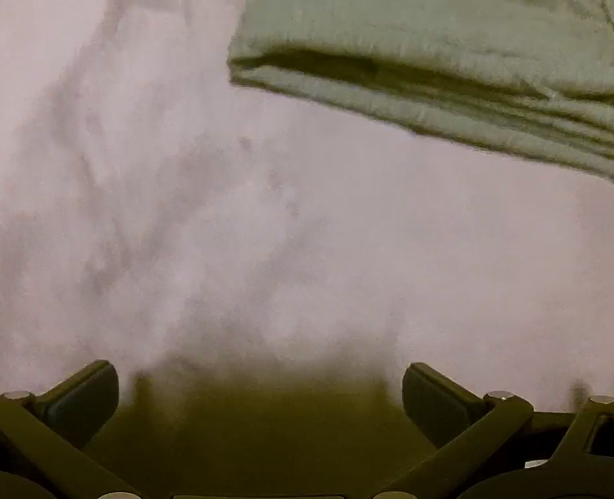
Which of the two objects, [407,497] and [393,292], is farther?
[393,292]

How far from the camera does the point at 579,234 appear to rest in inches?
10.39

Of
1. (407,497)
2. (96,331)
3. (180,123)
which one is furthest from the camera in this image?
(180,123)

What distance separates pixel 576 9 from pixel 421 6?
0.14 meters

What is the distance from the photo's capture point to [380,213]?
24.4 centimetres

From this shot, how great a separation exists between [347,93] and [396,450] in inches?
7.81

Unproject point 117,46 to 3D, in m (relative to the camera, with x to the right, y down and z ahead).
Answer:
(-0.122, -0.136, 0.273)

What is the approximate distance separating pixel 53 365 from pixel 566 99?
1.072 feet

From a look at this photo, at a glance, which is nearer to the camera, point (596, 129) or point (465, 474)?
point (465, 474)

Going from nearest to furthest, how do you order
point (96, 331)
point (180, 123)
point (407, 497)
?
point (407, 497)
point (96, 331)
point (180, 123)

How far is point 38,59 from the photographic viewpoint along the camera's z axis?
10.20 inches

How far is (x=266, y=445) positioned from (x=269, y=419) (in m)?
0.01

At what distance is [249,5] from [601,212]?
27.2 centimetres

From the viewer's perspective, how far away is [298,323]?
209mm

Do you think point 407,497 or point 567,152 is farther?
point 567,152

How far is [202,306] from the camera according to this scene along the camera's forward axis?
205 mm

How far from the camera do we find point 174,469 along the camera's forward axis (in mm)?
170

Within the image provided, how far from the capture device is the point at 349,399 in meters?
0.20

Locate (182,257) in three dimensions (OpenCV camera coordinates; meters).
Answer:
(-0.058, 0.004, 0.214)

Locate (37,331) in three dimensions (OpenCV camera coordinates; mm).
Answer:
(-120, 37, 184)

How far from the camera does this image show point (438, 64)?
0.808ft

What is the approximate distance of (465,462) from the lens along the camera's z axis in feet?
0.24

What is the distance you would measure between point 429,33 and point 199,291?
0.20 meters
